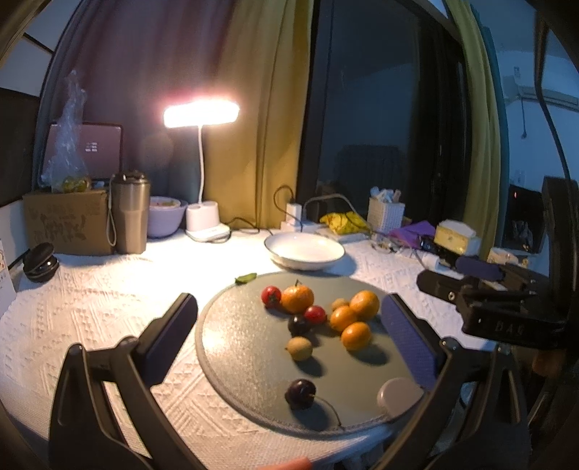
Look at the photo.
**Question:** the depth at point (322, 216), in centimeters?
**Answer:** Point (322, 216) sits about 67.4 cm away.

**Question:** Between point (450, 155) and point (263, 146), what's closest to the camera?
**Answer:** It's point (263, 146).

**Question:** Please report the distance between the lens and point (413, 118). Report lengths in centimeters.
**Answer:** 89.0 cm, roughly.

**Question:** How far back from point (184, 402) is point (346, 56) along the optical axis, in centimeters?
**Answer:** Something like 48.8 cm.

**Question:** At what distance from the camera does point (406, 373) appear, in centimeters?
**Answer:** Around 18.7 cm.

